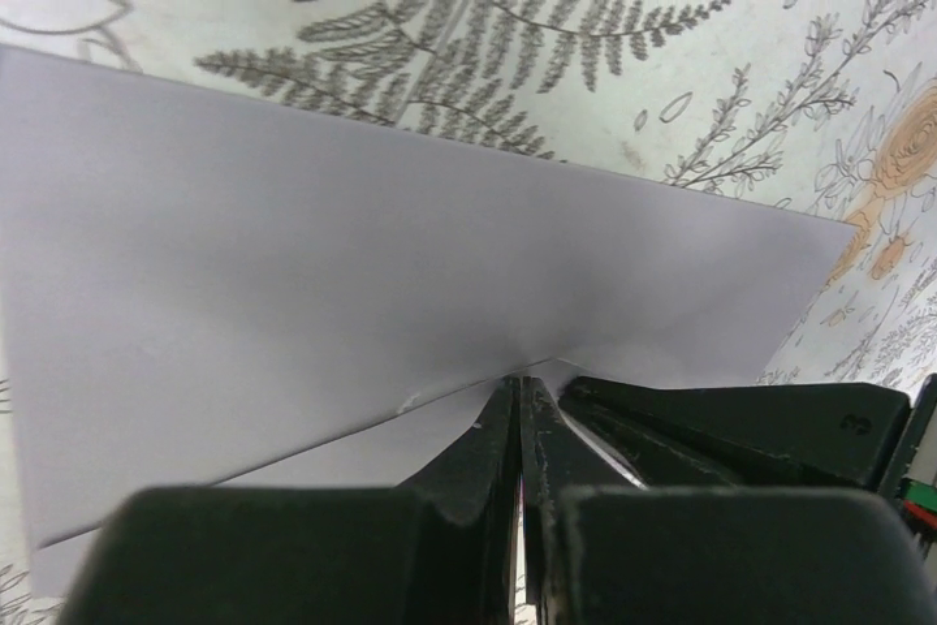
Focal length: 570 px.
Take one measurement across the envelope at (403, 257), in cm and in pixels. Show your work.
Actual size ≈ 17.5 cm
Edge pixels: (2, 307), (779, 211)
Size in pixels = sqrt((779 - 2)^2 + (307 - 211)^2) = 783 px
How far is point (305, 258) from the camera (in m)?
0.102
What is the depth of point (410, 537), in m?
0.032
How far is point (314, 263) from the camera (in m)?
0.104
